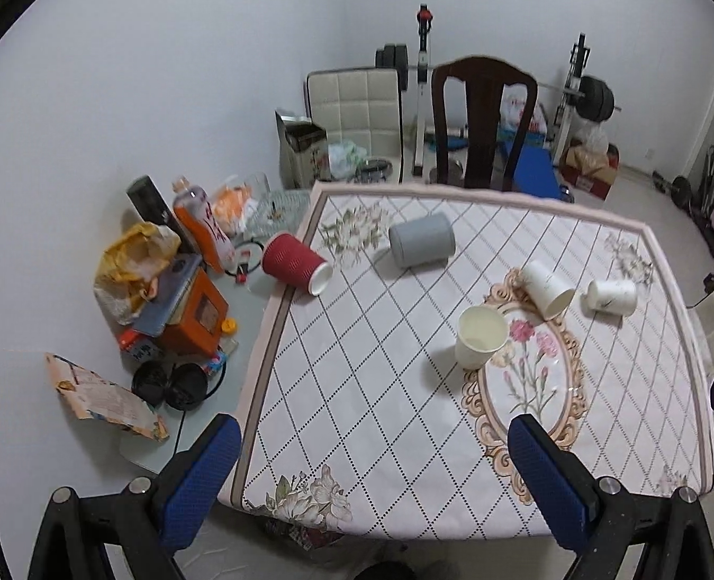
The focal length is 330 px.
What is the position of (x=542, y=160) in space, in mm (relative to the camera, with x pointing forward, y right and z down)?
(1645, 1111, -825)

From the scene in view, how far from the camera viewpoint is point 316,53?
4.203 ft

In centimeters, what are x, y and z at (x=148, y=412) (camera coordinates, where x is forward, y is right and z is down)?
(43.7, -35.5, 19.5)

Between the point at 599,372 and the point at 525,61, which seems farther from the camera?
the point at 525,61

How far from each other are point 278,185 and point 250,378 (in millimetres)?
863

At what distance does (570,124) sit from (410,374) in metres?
2.27

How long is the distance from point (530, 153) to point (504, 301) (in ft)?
5.37

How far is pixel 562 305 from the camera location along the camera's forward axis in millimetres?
481

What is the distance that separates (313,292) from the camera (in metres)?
0.56

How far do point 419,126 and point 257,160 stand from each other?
1591 millimetres

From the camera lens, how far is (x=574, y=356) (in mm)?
454

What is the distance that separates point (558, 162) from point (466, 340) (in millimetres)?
2207

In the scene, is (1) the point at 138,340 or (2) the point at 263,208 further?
(2) the point at 263,208

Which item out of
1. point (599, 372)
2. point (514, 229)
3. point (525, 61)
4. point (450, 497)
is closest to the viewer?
point (450, 497)

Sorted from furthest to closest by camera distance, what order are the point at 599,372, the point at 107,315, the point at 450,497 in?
the point at 107,315 > the point at 599,372 > the point at 450,497

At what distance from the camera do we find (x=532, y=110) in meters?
1.02

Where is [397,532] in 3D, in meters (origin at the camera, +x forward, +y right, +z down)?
(0.342, 0.050, 0.319)

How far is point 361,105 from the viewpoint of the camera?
49.63 inches

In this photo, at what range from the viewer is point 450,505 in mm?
353

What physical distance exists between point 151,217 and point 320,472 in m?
0.52

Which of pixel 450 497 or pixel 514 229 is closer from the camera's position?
pixel 450 497

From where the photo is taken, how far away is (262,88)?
0.92 metres

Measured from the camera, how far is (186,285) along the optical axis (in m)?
0.48
